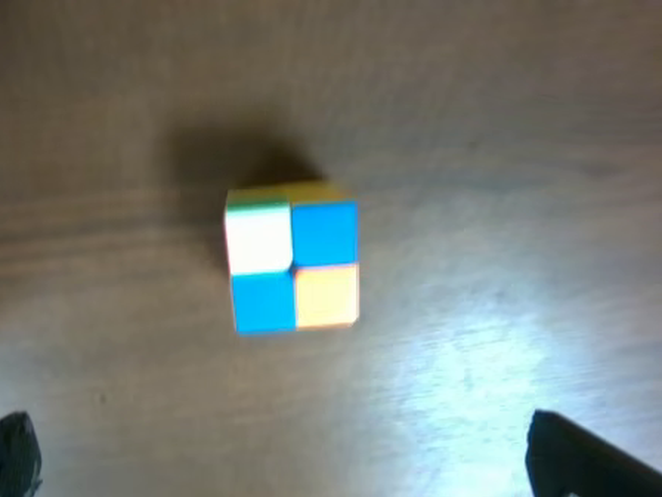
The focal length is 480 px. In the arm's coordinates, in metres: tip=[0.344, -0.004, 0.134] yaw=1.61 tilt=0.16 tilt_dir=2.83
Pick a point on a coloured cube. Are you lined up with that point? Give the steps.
Coloured cube: at (290, 221)
Spot straight below the gripper: (258, 286)
Error right in the picture ≈ 0.012 m
Error up in the picture ≈ 0.026 m
Picture right, in the arm's axes = (cos(yaw), sin(yaw)) = (cos(1.61), sin(1.61)) = (-0.039, 0.999)
Picture up, in the arm's axes = (-sin(yaw), cos(yaw)) = (-0.999, -0.039)
Move = error right × picture right + error up × picture up = 0.012 × (-0.039, 0.999) + 0.026 × (-0.999, -0.039) = (-0.026, 0.011) m
Target = tip + move = (0.344, -0.004) + (-0.026, 0.011) = (0.318, 0.007) m
Distance to move = √((-0.026)² + 0.011²) = 0.028 m
Lined up (within 0.02 m)? 0.028 ≥ 0.02, so no
